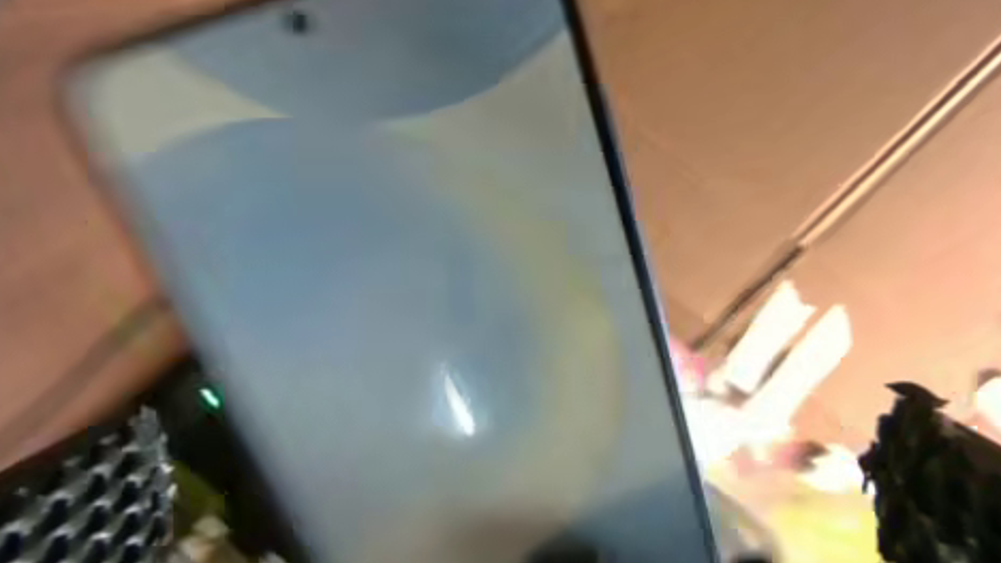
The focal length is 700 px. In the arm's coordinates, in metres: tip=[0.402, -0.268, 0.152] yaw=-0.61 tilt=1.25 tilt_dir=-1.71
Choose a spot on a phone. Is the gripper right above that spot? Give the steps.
Phone: pixel (349, 133)
Going straight down, the gripper lands at: (132, 165)
Offset right in the image ≈ 0.022 m
Offset up in the image ≈ -0.002 m
Image right, in the arm's axes = (cos(yaw), sin(yaw)) = (cos(-0.61), sin(-0.61)) = (0.820, -0.573)
Image up, in the arm's axes = (-sin(yaw), cos(yaw)) = (0.573, 0.820)
Move = offset right * image right + offset up * image up = 0.022 * (0.820, -0.573) + (-0.002) * (0.573, 0.820) = (0.017, -0.014) m
Target = tip + move = (0.402, -0.268) + (0.017, -0.014) = (0.419, -0.282) m
Length of the move = sqrt(0.017^2 + (-0.014)^2) = 0.022 m
Lined up (within 0.02 m)? 0.022 >= 0.02, so no
